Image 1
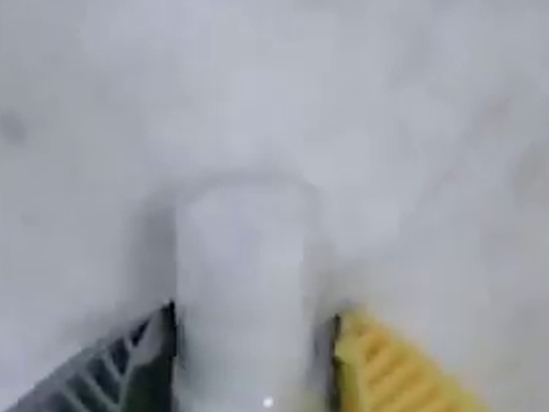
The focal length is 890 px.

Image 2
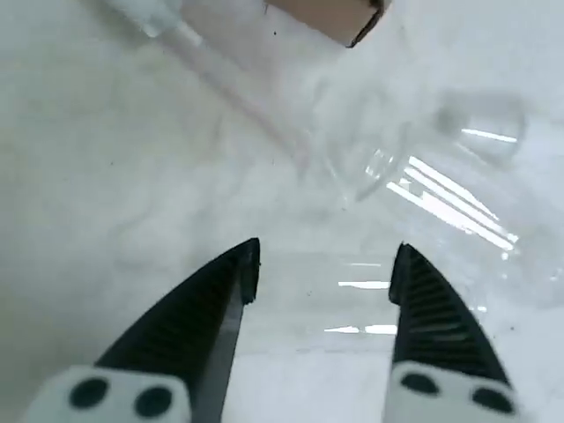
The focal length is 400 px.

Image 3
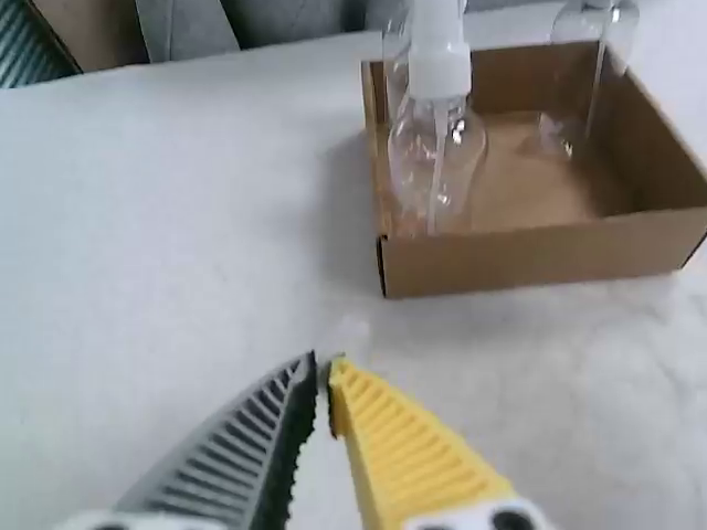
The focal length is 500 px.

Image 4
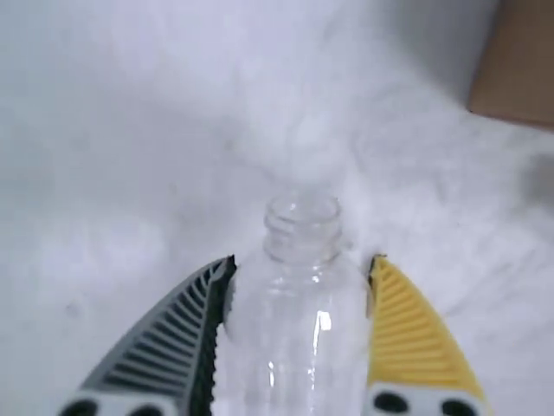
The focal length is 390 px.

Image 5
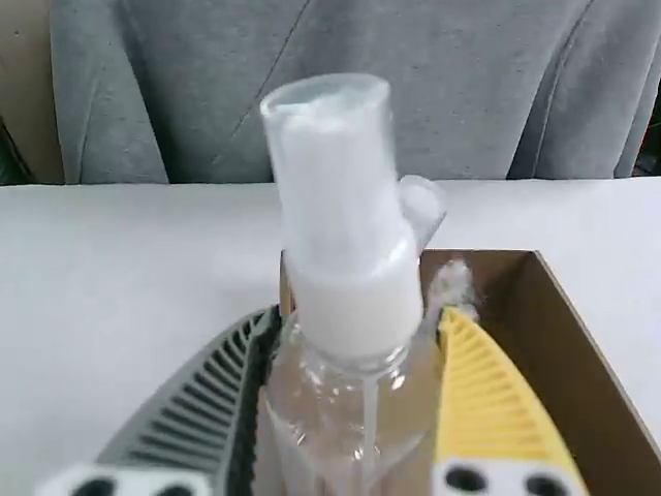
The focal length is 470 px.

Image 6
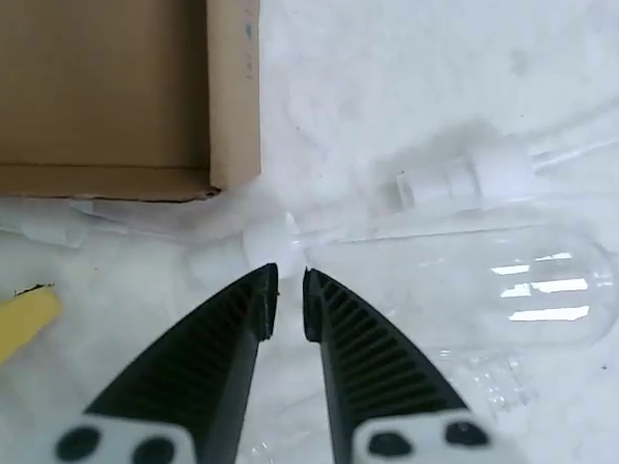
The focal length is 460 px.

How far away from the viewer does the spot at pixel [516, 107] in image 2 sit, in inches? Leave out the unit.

7.1

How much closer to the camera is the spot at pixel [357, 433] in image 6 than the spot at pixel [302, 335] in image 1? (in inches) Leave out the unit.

1.8

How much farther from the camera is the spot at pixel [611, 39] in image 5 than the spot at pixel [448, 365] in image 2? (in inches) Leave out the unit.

10.9

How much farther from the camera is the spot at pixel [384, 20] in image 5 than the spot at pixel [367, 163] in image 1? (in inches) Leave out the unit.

7.4

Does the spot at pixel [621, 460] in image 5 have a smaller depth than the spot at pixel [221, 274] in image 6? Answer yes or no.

No.

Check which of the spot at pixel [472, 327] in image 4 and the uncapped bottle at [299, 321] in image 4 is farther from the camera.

spot at pixel [472, 327] in image 4

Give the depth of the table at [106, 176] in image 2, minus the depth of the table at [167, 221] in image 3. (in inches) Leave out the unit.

-5.8

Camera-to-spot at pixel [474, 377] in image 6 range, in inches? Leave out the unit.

7.6

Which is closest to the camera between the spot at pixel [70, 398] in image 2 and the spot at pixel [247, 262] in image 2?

spot at pixel [70, 398] in image 2

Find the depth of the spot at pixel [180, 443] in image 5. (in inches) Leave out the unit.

3.2

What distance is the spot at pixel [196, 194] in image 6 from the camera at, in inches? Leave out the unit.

5.2

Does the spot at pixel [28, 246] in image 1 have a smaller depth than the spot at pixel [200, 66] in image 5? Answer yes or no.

Yes.

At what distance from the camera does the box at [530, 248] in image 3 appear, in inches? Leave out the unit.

9.3

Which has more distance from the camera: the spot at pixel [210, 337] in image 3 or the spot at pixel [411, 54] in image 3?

spot at pixel [210, 337] in image 3

